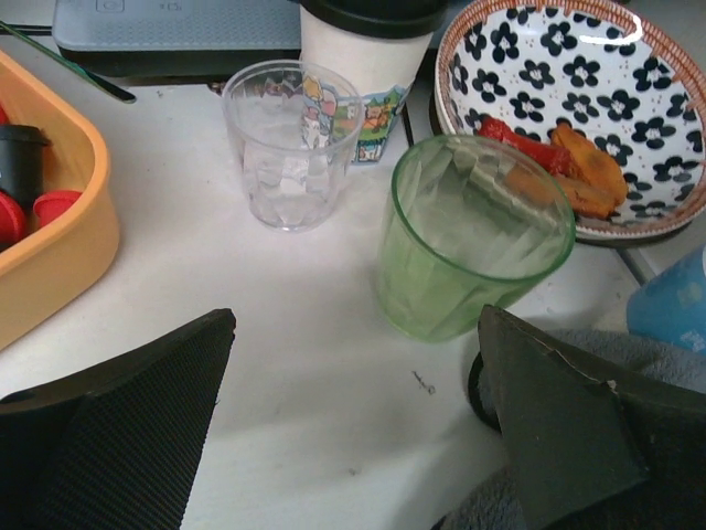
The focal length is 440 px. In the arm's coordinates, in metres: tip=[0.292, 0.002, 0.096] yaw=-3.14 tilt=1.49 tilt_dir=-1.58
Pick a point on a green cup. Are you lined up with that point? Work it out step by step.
Green cup: pixel (479, 226)
Going straight down, the gripper lands at: (323, 399)
Gap right in the picture ~ 0.081 m
Gap up in the picture ~ 0.088 m
Picture right, in the arm's axes = (cos(yaw), sin(yaw)) = (cos(-3.14), sin(-3.14)) = (-1.000, -0.002)
Picture up, in the arm's axes = (-sin(yaw), cos(yaw)) = (0.002, -1.000)
Move = gap right * picture right + gap up * picture up = 0.081 * (-1.000, -0.002) + 0.088 * (0.002, -1.000) = (-0.081, -0.088) m
New position = tip + move = (0.292, 0.002) + (-0.081, -0.088) = (0.211, -0.086) m
Distance to move = sqrt((-0.081)**2 + (-0.088)**2) = 0.120 m
Lined up (within 0.02 m)? 0.120 >= 0.02, so no
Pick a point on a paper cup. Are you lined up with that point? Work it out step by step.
Paper cup: pixel (376, 52)
Going straight down, the gripper lands at: (323, 399)
Gap right in the picture ~ 0.015 m
Gap up in the picture ~ 0.157 m
Picture right, in the arm's axes = (cos(yaw), sin(yaw)) = (cos(-3.14), sin(-3.14)) = (-1.000, -0.002)
Picture up, in the arm's axes = (-sin(yaw), cos(yaw)) = (0.002, -1.000)
Move = gap right * picture right + gap up * picture up = 0.015 * (-1.000, -0.002) + 0.157 * (0.002, -1.000) = (-0.015, -0.157) m
New position = tip + move = (0.292, 0.002) + (-0.015, -0.157) = (0.277, -0.155) m
Distance to move = sqrt((-0.015)**2 + (-0.157)**2) = 0.158 m
Lined up (within 0.02 m)? 0.158 >= 0.02, so no
